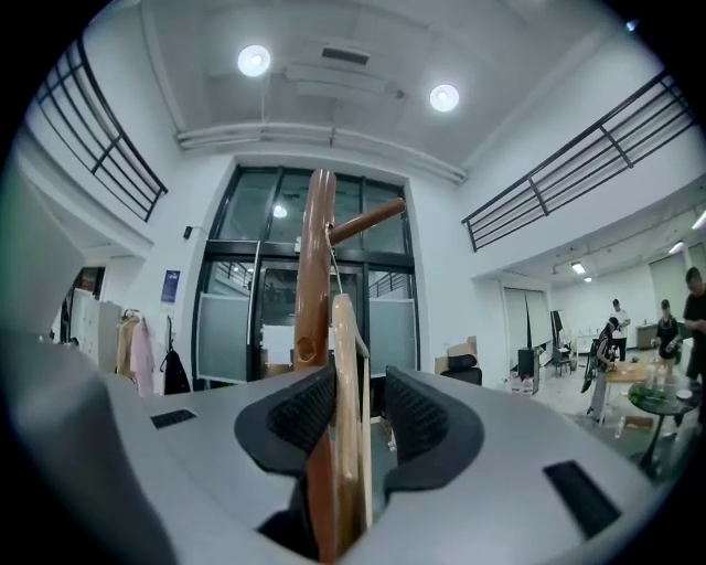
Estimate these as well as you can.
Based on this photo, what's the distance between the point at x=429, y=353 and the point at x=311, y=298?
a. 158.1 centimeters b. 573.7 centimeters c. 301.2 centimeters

c.

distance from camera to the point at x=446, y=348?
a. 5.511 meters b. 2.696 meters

b.

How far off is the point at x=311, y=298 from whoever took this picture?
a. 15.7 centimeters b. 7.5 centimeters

a.

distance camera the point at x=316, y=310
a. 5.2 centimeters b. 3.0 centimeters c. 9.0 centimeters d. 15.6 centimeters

d.

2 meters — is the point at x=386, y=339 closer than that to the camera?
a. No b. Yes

a.

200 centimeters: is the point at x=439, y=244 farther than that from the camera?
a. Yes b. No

a.

